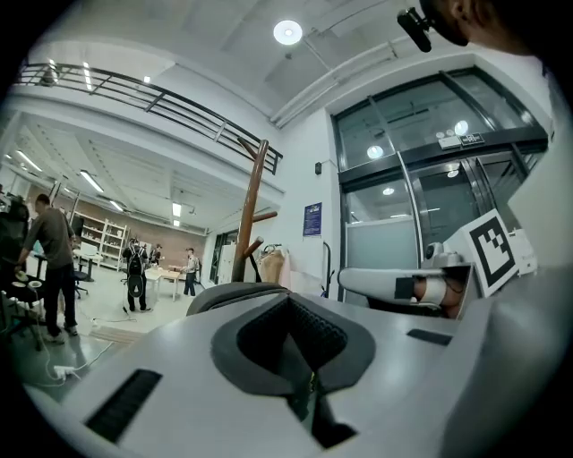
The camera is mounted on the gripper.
Taking depth into account, the rack pole at pixel (x=250, y=223) and the surface at (x=281, y=258) are 126 cm apart.
Measured from the camera, the rack pole at pixel (x=250, y=223) is 37 cm away.
From the viewpoint of this photo, the surface at (x=276, y=168) is 293 cm away.
The surface at (x=281, y=258) is at a depth of 158 cm.
Seen from the camera, the surface at (x=345, y=196) lies at a depth of 193 cm.
